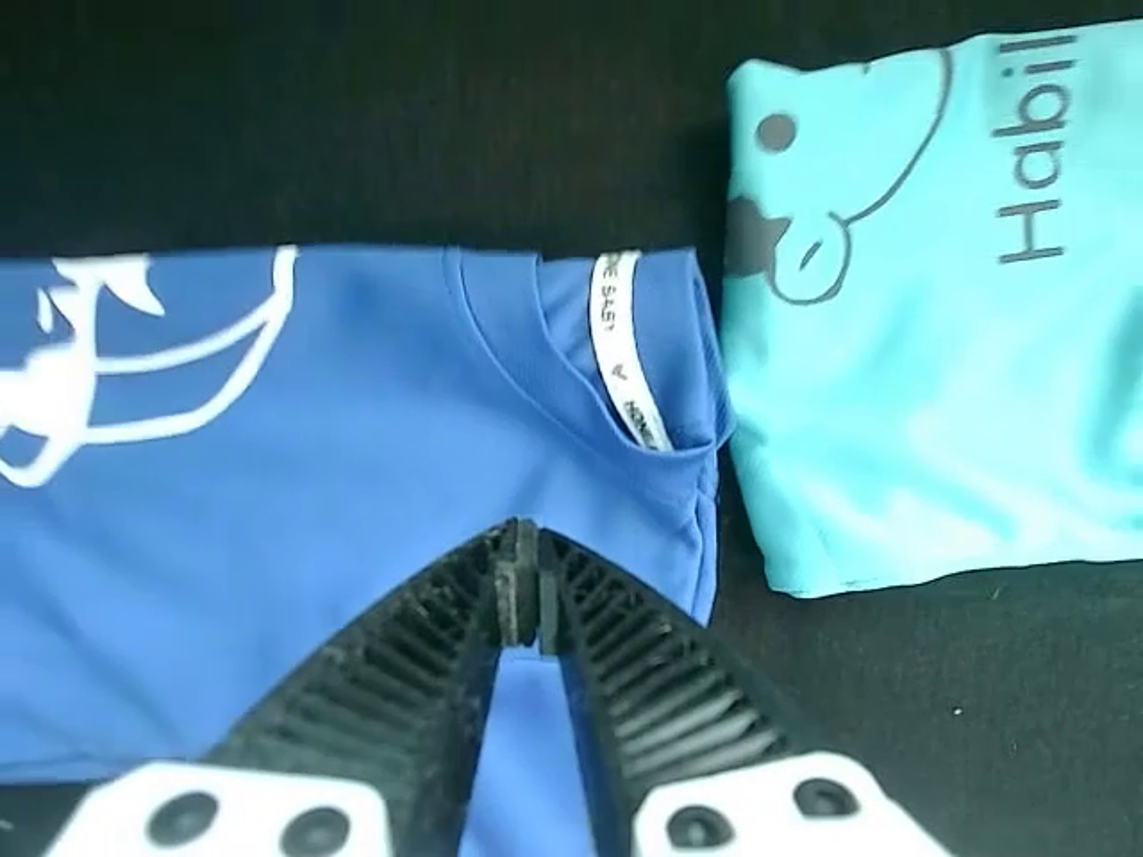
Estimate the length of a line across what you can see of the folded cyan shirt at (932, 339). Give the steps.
True span: about 14.0 cm
Endpoints: (932, 49), (932, 579)
Span in pixels = 579 - 49 = 530 px
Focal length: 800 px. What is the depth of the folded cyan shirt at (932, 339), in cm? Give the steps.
Distance = focal length * true span / span in pixels = 800 * 14.0 / 530 = 21.1 cm
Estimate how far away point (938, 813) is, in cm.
26.5
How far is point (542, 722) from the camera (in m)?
0.254
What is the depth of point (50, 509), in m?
0.237
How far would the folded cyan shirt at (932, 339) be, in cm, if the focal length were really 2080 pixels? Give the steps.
Distance = focal length * true span / span in pixels = 2080 * 14.0 / 530 = 54.9 cm
